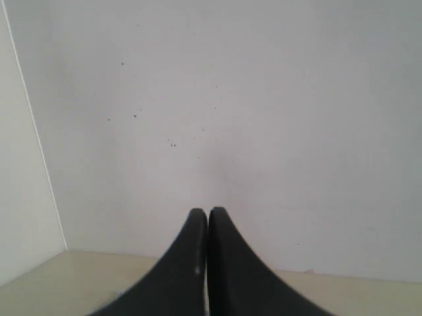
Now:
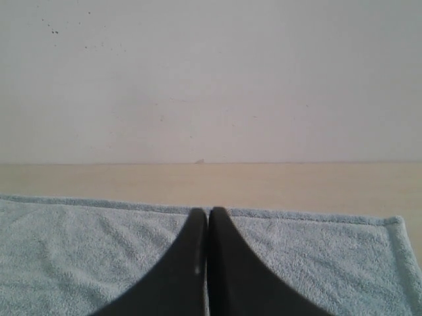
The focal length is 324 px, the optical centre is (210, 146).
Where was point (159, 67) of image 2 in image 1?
[268, 178]
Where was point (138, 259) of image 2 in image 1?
out of view
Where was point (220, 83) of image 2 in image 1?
[331, 194]
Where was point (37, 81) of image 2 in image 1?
[159, 186]
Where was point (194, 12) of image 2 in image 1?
[302, 131]
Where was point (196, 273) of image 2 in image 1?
on the gripper
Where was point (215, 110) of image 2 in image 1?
[326, 221]
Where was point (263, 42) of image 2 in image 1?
[377, 157]
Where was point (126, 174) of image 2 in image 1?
hidden
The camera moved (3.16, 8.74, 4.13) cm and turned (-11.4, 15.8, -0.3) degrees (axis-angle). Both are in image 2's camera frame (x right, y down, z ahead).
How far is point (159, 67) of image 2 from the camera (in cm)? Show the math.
Match in image 1: (268, 178)
Lens distortion: small
Corrected for the turn = (268, 178) rotated by (11.4, -15.8, 0.3) degrees = (178, 113)
Shift in y = 113 - 67 = 46 px
Pixels from centre = 113 - 146 = -33 px
Depth = (focal length * move down - pixels from centre * move ahead) / shift = (324 * 8.74 - (-33) * 4.13) / 46 = (2831.76 - (-136.29)) / 46 = 2968.05 / 46 = 64.5 cm
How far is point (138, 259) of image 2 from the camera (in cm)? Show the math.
Match in image 1: out of view, so can't triangulate
Estimated depth ≈ 46.0 cm
